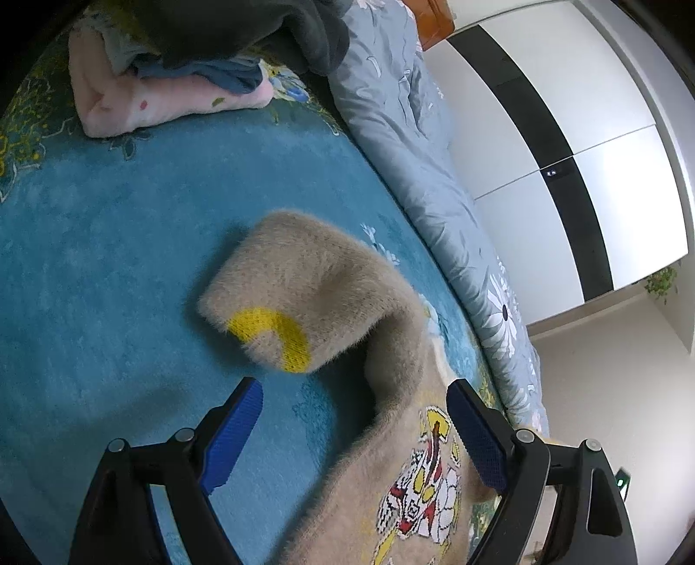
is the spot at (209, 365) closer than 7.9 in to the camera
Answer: yes
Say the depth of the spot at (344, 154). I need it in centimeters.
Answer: 42 cm
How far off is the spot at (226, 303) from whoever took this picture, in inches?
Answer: 6 in
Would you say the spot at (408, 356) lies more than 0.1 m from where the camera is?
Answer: yes
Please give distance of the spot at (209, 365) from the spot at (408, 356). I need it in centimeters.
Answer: 14 cm
